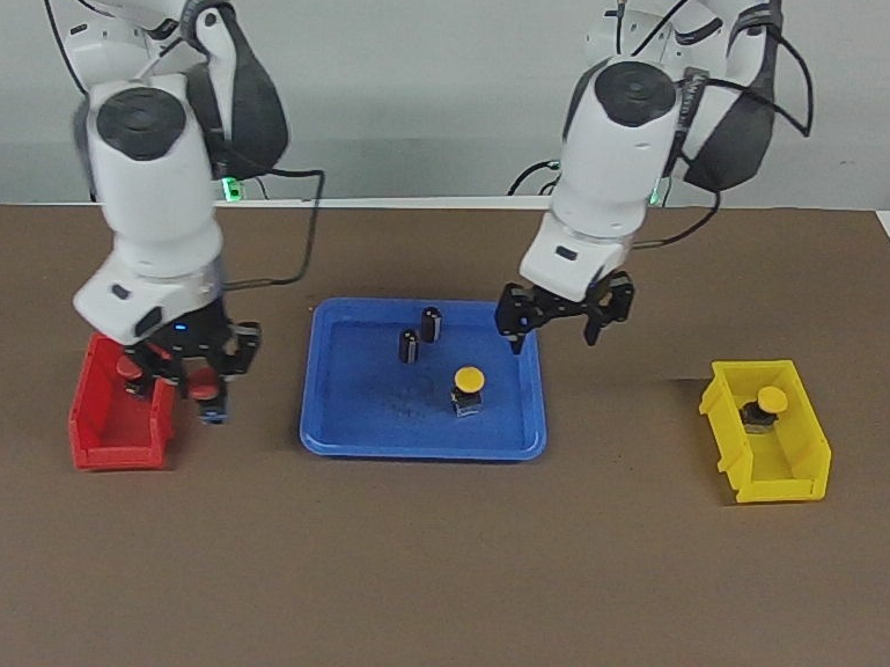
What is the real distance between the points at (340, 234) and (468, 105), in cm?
79.4
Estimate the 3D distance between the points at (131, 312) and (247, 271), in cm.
56.0
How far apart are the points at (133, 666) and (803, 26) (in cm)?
189.2
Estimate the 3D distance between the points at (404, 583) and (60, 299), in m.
0.52
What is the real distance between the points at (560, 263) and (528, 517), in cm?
39.6
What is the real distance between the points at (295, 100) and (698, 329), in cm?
115.4
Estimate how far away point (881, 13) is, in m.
1.66
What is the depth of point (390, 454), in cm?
95.7
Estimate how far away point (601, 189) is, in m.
0.61
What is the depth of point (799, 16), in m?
1.66
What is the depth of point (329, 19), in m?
1.61
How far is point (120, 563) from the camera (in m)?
0.88
